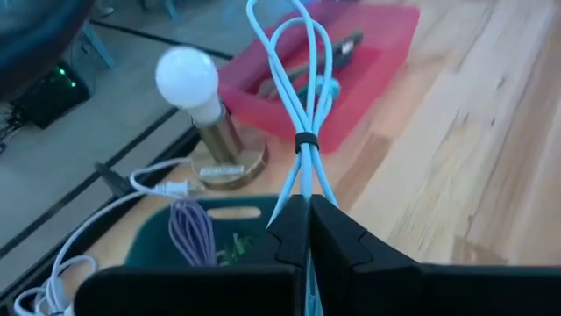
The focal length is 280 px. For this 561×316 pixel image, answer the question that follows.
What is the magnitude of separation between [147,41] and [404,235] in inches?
134.63

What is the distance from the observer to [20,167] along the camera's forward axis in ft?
6.734

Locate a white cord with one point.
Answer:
(67, 243)

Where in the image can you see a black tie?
(304, 140)

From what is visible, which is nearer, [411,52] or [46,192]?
[411,52]

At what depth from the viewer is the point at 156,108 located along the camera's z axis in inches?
84.78

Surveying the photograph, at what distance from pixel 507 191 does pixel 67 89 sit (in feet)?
10.002

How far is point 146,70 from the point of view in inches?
101.45

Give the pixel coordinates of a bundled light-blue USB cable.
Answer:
(294,79)

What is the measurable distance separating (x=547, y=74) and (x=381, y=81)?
19.7 cm

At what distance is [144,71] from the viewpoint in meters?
2.590

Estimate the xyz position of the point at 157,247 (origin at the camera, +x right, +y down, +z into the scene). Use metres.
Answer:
(-0.104, 0.072, 0.234)

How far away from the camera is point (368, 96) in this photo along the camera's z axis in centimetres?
34.9

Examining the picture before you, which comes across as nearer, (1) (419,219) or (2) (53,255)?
(1) (419,219)

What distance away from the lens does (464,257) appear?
0.766 feet

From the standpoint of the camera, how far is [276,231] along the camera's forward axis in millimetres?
75

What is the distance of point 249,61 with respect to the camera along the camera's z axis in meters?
0.421

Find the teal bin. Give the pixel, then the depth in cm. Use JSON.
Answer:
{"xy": [166, 241], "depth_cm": 23.9}

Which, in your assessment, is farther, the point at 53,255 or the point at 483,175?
the point at 53,255

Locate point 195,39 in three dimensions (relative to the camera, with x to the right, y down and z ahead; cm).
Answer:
(-82.8, -115.6, 270.5)

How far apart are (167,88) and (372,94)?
0.784 feet

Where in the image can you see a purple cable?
(193, 233)
